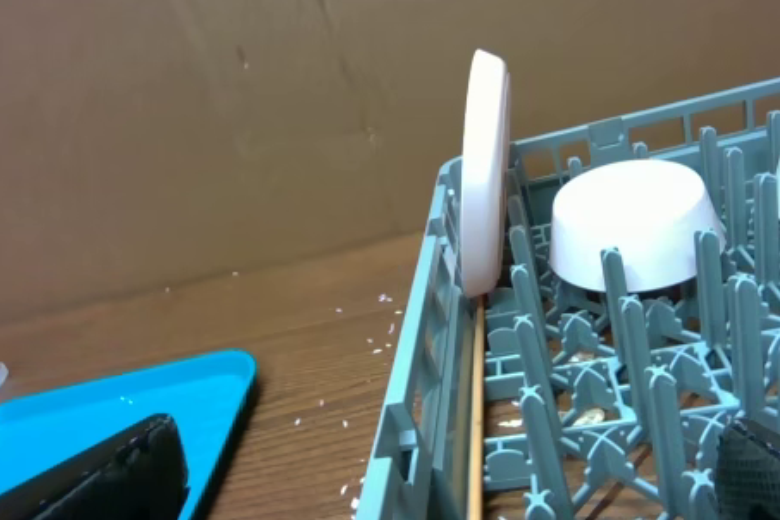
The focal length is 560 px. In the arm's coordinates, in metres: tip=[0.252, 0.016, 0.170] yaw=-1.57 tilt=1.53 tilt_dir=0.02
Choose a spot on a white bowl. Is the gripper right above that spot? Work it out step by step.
White bowl: at (634, 207)
Where the gripper would land: below the image
Error right in the image ≈ 0.092 m
Error up in the image ≈ 0.251 m
Image right, in the arm's axes = (cos(yaw), sin(yaw)) = (cos(-1.57), sin(-1.57)) = (0.001, -1.000)
Image up, in the arm's axes = (-sin(yaw), cos(yaw)) = (1.000, 0.001)
Move = error right × image right + error up × image up = 0.092 × (0.001, -1.000) + 0.251 × (1.000, 0.001) = (0.251, -0.092) m
Target = tip + move = (0.252, 0.016) + (0.251, -0.092) = (0.503, -0.076) m
Length of the move = √(0.251² + (-0.092)²) = 0.267 m
Lined up (within 0.02 m)? 0.267 ≥ 0.02, so no
